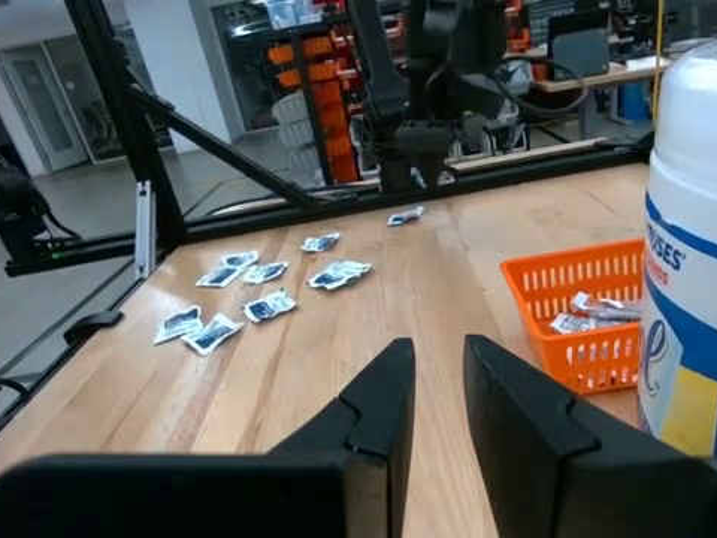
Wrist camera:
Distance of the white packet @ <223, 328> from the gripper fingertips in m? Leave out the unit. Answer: 0.415
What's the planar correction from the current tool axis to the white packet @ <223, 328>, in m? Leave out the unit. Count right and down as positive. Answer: [-0.175, 0.167]
